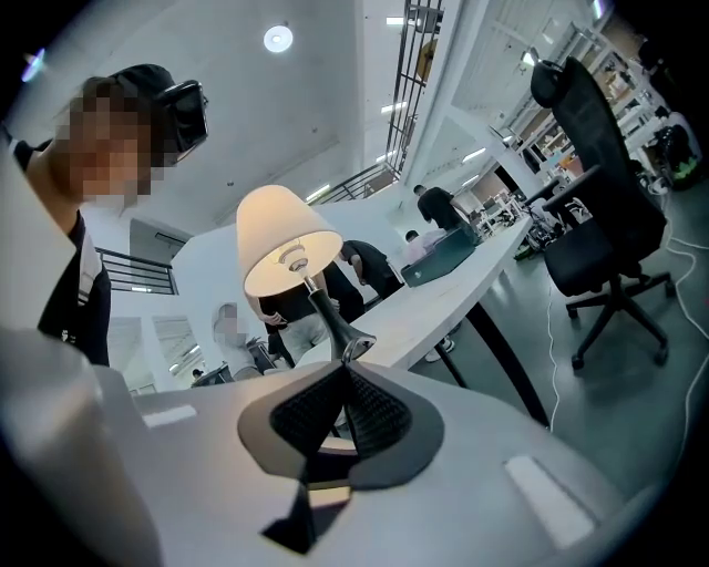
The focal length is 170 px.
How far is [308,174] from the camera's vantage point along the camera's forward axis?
585.7 cm

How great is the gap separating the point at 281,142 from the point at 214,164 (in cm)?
211.9

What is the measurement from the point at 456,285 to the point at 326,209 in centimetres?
255.9

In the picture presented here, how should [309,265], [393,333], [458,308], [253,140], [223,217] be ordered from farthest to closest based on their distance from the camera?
[223,217] → [253,140] → [309,265] → [393,333] → [458,308]

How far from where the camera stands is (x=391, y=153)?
153.92 inches

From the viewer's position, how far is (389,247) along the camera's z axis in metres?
2.375

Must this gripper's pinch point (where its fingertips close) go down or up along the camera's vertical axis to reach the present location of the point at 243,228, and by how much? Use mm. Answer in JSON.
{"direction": "up", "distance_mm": 145}

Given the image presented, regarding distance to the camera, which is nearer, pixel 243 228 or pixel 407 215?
pixel 243 228

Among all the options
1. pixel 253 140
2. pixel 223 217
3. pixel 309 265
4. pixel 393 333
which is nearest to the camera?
pixel 393 333

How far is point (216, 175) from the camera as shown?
377.3 centimetres

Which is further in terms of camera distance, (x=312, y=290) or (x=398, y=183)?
(x=398, y=183)

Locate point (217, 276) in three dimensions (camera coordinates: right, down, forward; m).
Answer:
(-1.994, -0.052, 2.141)

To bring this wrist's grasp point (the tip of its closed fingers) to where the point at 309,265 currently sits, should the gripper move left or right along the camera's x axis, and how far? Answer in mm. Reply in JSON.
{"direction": "left", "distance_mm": 88}

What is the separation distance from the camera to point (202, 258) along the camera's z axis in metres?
2.144

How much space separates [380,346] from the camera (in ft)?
0.803

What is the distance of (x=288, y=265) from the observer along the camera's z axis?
315mm

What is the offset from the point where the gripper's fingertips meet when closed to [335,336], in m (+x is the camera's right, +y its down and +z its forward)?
(-0.020, 0.046, 0.179)

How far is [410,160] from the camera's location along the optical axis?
125.37 inches

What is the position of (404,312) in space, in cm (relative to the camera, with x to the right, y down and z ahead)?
(11.5, 7.0, 34.0)

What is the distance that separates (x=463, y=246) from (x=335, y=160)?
6968mm

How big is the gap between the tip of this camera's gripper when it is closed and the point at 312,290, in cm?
21.6

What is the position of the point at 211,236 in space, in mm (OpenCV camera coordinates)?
(-2301, -718, 2260)

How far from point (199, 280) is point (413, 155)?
4.654 metres

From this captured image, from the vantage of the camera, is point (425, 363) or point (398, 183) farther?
point (398, 183)

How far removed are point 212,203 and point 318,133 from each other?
13.912ft

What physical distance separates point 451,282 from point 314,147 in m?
6.585

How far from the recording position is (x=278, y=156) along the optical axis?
14.846ft
